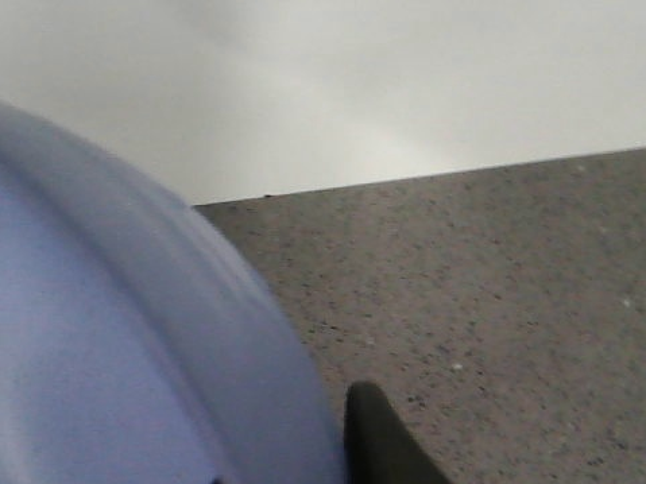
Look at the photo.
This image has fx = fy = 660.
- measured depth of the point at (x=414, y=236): 40.7 centimeters
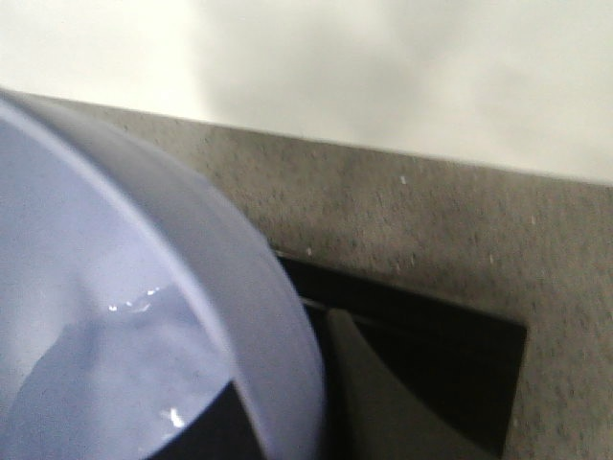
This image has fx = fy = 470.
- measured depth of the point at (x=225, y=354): 7.1 centimeters
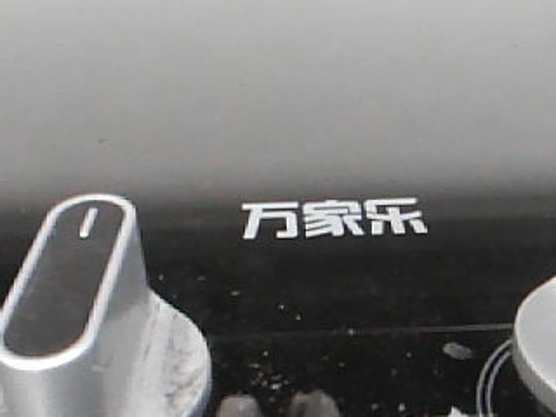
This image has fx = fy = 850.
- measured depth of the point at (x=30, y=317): 12.9 centimeters
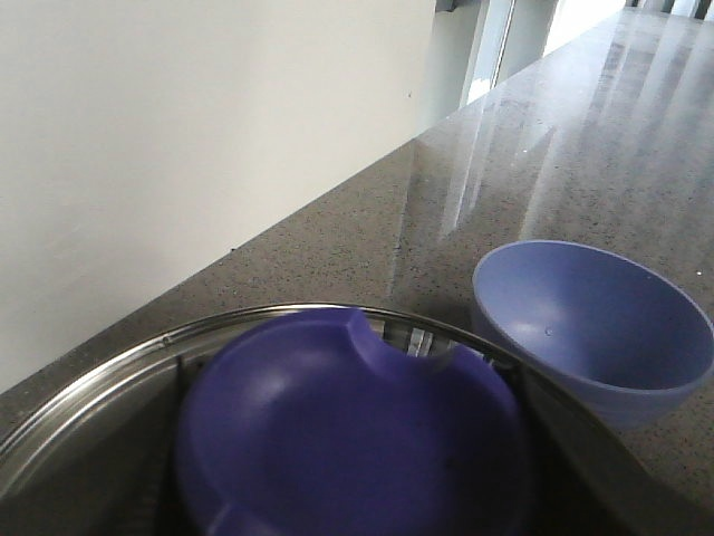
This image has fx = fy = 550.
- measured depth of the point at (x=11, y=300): 30.7 centimeters
